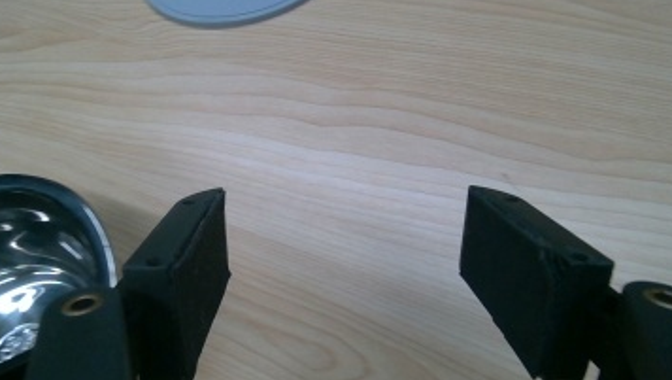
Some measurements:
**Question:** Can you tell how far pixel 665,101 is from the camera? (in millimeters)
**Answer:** 216 millimeters.

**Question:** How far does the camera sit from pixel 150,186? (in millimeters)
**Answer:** The depth is 215 millimeters.

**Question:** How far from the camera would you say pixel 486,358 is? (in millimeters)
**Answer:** It's roughly 164 millimeters from the lens.

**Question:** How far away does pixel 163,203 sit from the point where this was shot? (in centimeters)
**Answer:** The camera is 21 centimeters from pixel 163,203.

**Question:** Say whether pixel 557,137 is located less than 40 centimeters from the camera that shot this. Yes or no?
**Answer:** Yes

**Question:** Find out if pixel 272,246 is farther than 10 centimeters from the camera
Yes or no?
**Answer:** Yes

